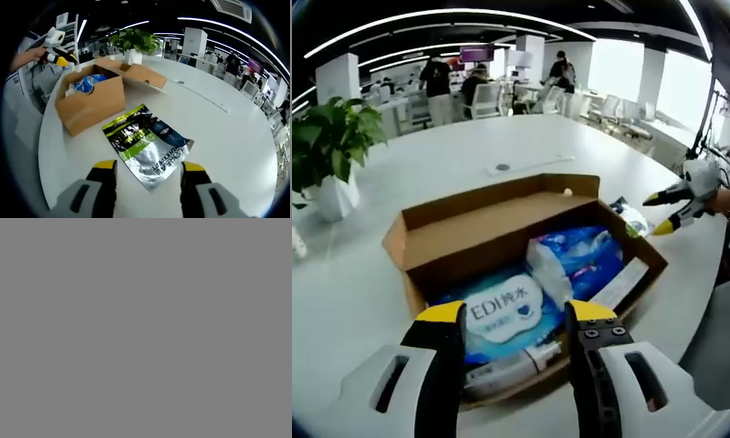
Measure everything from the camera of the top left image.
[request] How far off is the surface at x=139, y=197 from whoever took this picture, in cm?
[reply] 10.0 cm, roughly.
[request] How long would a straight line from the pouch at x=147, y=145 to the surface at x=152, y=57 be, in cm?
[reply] About 118.8 cm.
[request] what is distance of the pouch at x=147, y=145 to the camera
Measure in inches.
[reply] About 6.5 in from the camera.
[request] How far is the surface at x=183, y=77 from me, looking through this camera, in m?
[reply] Estimated at 0.477 m.
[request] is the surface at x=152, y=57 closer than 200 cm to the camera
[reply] Yes.
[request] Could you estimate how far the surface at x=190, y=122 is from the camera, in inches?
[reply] It's about 8.6 in away.
